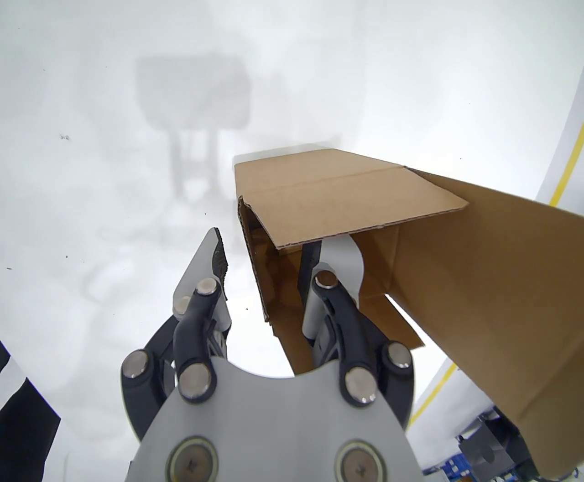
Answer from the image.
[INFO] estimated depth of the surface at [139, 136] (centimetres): 14.8
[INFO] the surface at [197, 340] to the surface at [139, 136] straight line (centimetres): 14.8
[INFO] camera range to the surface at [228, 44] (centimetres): 13.6
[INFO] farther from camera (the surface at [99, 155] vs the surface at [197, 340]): surface at [99, 155]
